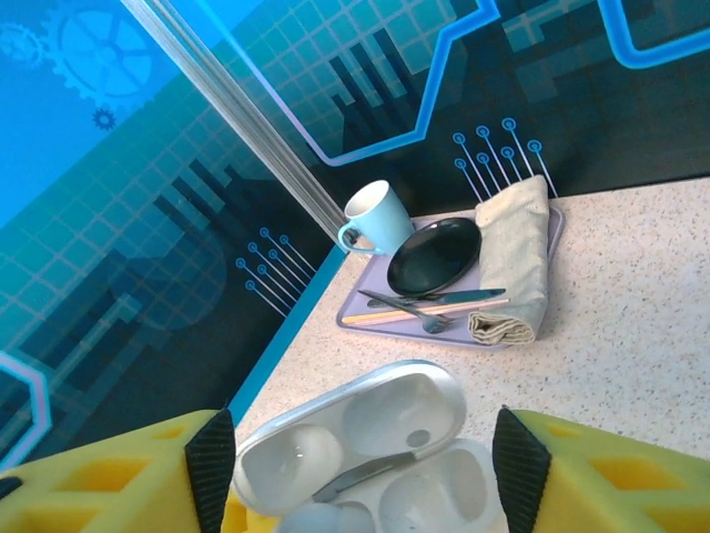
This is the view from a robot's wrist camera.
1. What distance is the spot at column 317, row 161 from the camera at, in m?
0.791 meters.
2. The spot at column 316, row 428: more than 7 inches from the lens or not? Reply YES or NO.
NO.
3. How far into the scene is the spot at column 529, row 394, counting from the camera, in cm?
41.8 centimeters.
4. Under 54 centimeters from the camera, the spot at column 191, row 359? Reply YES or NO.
NO.
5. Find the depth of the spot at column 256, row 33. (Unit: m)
0.629 meters.
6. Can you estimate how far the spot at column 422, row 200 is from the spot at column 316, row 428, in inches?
26.1 inches.
